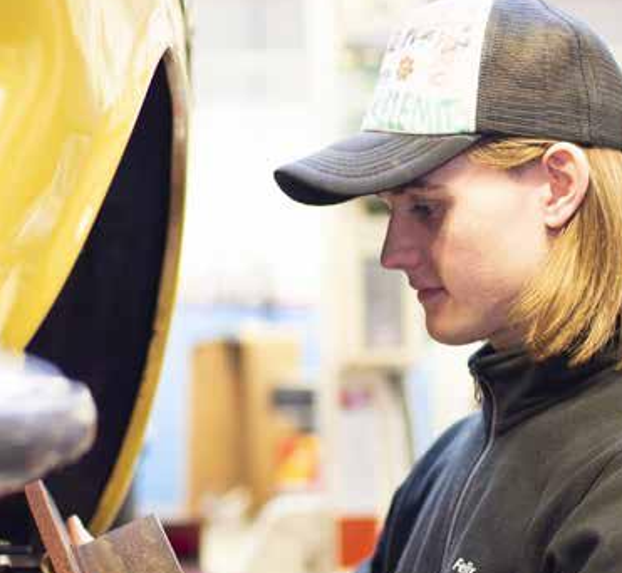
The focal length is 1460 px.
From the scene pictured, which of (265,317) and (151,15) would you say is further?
(265,317)

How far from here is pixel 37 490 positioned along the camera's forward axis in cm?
106

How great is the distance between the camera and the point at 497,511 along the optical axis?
1177 millimetres

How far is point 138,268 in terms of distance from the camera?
1.43 meters

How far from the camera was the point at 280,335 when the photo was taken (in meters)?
8.29

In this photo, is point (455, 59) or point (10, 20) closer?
point (10, 20)

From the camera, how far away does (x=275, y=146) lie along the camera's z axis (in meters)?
11.1

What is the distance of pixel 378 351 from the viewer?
16.7ft

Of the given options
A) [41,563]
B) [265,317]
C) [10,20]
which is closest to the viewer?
[10,20]

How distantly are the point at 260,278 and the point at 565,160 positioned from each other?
9437 millimetres

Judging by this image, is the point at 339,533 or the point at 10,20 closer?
the point at 10,20

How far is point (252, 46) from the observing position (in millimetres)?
11275

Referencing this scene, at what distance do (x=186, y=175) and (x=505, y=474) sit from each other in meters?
0.38

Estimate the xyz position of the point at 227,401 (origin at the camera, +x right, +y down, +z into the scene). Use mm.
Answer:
(-455, 625, 7941)

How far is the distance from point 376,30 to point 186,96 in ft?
11.3

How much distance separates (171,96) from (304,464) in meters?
6.38

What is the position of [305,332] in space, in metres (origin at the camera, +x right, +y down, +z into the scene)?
(-0.03, 0.31, 9.87)

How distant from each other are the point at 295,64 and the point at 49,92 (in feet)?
33.2

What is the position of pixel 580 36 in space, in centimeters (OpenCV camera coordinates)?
(23, -22, 126)

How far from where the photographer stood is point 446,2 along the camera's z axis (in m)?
1.29

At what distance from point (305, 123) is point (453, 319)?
32.3ft

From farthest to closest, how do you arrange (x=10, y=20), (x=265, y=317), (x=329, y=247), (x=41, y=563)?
(x=265, y=317)
(x=329, y=247)
(x=41, y=563)
(x=10, y=20)

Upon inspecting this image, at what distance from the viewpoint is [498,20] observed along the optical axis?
48.5 inches
